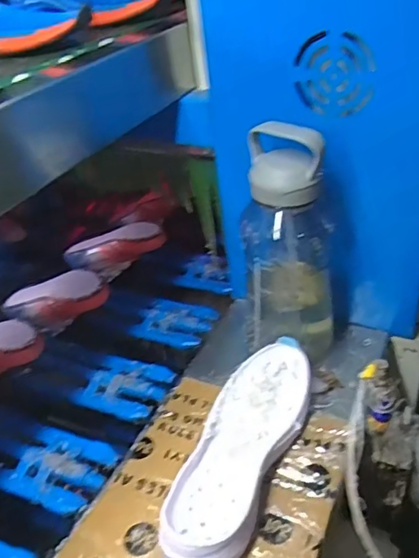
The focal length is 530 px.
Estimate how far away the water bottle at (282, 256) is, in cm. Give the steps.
Opposite edges: (303, 126), (311, 360)
True size ≈ 29.3 cm
Apparent size = sqrt((311 - 303)^2 + (360 - 126)^2) = 234 px
Depth = focal length * true size / apparent size = 530 * 29.3 / 234 = 66.4 cm
